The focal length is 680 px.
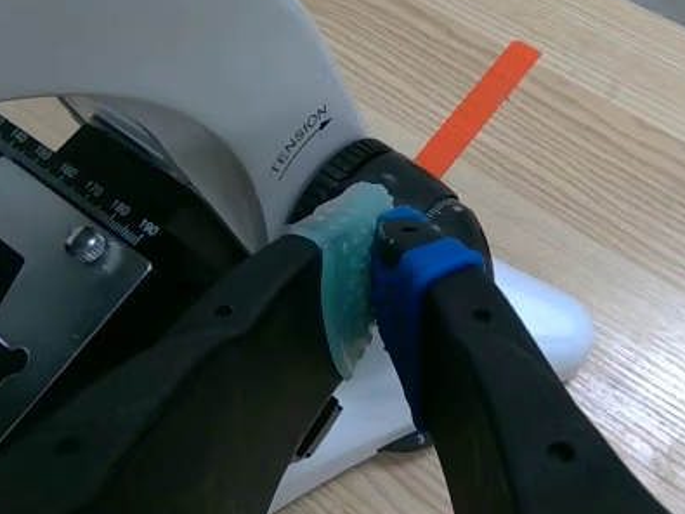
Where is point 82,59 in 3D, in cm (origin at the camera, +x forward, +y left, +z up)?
(13.1, 4.8, 3.7)

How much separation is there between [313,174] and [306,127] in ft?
0.063

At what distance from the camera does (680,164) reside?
1.155 ft

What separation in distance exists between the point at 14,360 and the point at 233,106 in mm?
77

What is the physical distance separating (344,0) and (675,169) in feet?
0.765

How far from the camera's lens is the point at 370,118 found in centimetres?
39.9

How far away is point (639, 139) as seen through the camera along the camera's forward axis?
362 mm

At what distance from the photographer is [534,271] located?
0.347 m

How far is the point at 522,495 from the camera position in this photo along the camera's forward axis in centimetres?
6.2

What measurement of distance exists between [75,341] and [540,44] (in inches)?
12.99

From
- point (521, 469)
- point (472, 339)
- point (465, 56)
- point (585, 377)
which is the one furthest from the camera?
point (465, 56)

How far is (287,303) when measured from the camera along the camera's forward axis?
99 mm

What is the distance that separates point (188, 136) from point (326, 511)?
0.215m

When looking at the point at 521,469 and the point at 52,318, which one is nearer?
the point at 521,469

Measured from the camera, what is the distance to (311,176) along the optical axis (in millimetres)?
212

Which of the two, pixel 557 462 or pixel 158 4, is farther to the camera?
pixel 158 4

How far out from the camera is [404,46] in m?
0.415

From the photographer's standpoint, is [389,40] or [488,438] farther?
[389,40]

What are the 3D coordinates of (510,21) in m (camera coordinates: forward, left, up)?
(0.408, -0.105, 0.148)

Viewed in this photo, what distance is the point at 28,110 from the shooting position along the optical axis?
43.6 cm

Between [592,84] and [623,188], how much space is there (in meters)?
0.071

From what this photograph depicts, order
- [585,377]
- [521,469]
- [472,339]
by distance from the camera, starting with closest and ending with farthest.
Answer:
[521,469] → [472,339] → [585,377]

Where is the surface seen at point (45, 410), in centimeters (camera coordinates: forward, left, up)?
(16.3, 6.5, -3.4)
